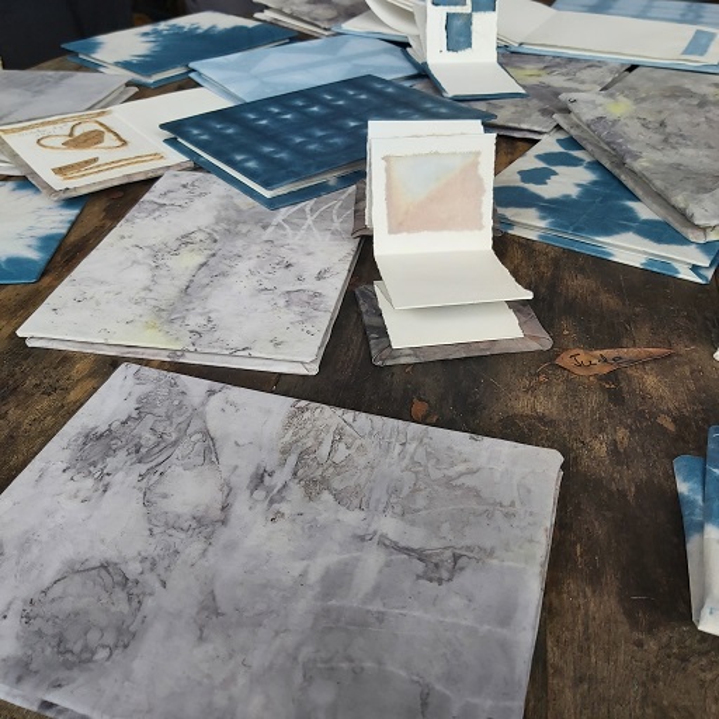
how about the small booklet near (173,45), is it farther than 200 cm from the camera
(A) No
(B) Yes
(A)
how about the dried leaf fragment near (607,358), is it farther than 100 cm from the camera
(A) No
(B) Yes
(A)
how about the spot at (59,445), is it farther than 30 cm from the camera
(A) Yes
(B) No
(A)
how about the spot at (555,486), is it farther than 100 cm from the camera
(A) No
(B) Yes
(A)
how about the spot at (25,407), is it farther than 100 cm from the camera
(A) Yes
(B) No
(B)
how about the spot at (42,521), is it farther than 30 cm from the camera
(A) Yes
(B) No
(A)
